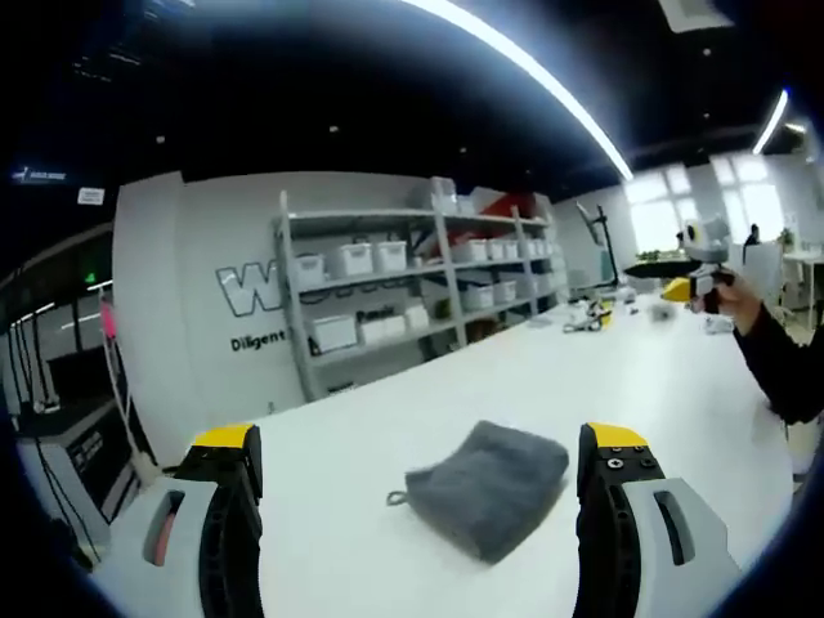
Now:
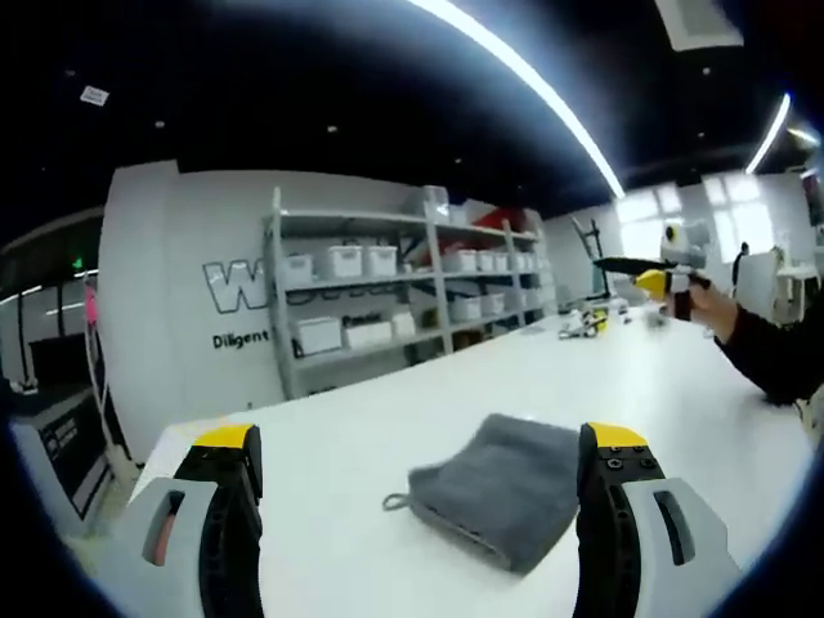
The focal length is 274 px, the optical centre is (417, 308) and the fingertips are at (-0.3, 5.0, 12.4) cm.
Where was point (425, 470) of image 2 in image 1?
[419, 473]
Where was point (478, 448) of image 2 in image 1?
[466, 454]
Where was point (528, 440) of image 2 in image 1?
[510, 447]
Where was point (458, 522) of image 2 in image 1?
[446, 519]
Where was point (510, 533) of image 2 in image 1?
[483, 527]
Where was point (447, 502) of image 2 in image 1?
[438, 501]
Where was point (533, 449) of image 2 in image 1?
[514, 455]
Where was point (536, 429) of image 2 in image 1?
[518, 437]
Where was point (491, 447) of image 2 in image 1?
[478, 452]
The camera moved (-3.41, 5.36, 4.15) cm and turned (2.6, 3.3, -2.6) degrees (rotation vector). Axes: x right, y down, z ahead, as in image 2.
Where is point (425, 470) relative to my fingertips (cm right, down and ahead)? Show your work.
Match in image 1: (419, 473)
Lens distortion: too large to triangulate
Depth by eye ~ 27.0 cm
Right of the camera ~ 0.9 cm
Down from the camera ~ 18.4 cm
Offset = (right, down, depth) - fingertips = (0.9, 18.4, 27.0) - (-0.3, 5.0, 12.4) = (1.2, 13.4, 14.6) cm
Between the fingers? no
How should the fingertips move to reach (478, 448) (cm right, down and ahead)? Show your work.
Match in image 1: (466, 454)
Lens distortion: significant, but it mostly cancels in the depth
With the camera's turn undone = (466, 454) rotated by (-2.6, -3.3, 2.6) degrees = (444, 471)
Shift in x = 444 - 478 = -34 px
Pixels from centre = 444 - 417 = 27 px
Depth = (focal length * move right - pixels from centre * move ahead) / shift = (274 * (-3.41) - 27 * 4.15) / (-34) = (-934.34 - 112.05) / (-34) = -1046.39 / (-34) = 30.8 cm
Right of the camera ~ 7.7 cm
Down from the camera ~ 17.8 cm
Offset = (right, down, depth) - fingertips = (7.7, 17.8, 30.8) - (-0.3, 5.0, 12.4) = (8.0, 12.8, 18.4) cm
Between the fingers? no
